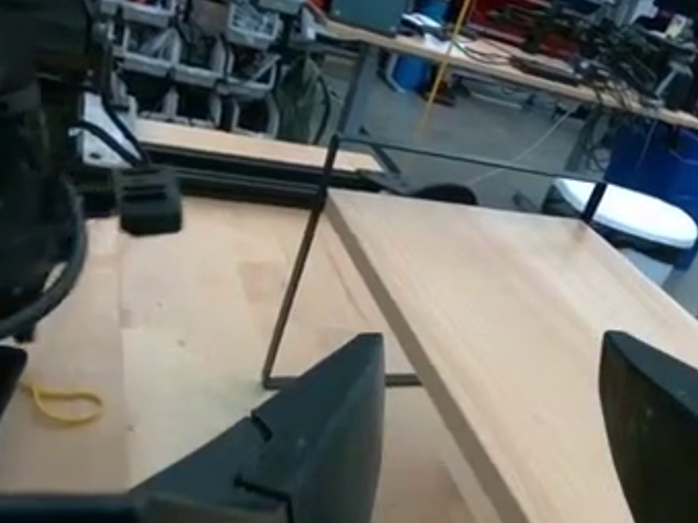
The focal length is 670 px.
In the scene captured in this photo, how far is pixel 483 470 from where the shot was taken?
22.6cm

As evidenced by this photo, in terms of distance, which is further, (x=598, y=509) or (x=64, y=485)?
(x=64, y=485)

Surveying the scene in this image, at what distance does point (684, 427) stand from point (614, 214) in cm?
189.5

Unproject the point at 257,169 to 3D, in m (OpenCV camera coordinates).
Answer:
(-0.093, -0.097, 0.714)

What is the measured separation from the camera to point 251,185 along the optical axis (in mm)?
672

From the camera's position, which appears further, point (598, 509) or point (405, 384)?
point (405, 384)

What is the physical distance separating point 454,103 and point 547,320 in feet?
13.451

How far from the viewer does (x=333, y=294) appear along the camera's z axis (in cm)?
57.3

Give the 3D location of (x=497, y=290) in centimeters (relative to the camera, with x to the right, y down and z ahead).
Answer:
(7.6, 1.4, 33.1)

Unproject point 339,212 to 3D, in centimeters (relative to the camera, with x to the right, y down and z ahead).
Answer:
(-0.4, -2.7, 36.3)

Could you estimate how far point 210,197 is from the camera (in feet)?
2.171

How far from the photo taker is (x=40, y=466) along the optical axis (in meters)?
0.357

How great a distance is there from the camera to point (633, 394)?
0.088 m

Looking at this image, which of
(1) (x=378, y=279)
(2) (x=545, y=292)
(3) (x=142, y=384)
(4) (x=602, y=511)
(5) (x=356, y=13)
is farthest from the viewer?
(5) (x=356, y=13)

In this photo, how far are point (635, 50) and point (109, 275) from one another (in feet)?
9.162

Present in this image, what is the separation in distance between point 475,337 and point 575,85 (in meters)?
2.442

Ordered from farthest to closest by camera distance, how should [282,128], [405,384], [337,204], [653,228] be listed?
[282,128], [653,228], [405,384], [337,204]

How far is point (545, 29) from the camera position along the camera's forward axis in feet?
9.368

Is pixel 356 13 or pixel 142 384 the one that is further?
pixel 356 13

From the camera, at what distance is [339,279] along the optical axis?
0.595m

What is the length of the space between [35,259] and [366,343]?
0.253m

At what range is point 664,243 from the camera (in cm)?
180.1

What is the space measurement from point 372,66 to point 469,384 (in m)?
2.363
